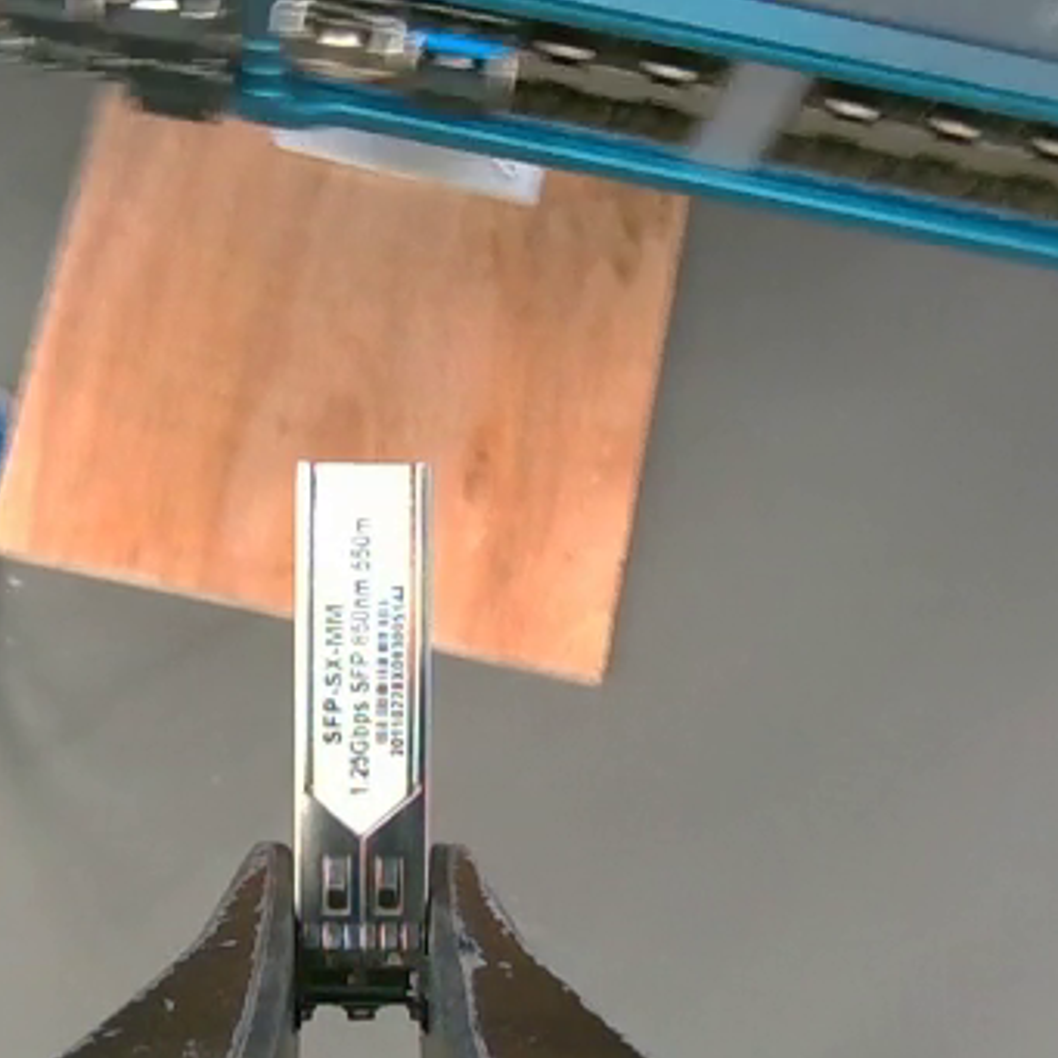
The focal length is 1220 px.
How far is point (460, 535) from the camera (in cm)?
43.5
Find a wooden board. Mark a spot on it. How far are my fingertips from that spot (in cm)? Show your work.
Where the fingertips would meet: pixel (372, 867), depth ≈ 14.9 cm
Wooden board: pixel (262, 305), depth ≈ 44.0 cm
Forward = object depth - fingertip depth = 44.0 - 14.9 = 29.1 cm
Right of the fingertips ≈ -4.7 cm
Down from the fingertips ≈ -16.4 cm
Total distance = sqrt(forward^2 + right^2 + down^2) = sqrt(29.1^2 + (-4.7)^2 + (-16.4)^2) = 33.7 cm
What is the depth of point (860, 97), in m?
0.16
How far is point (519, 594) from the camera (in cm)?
43.4
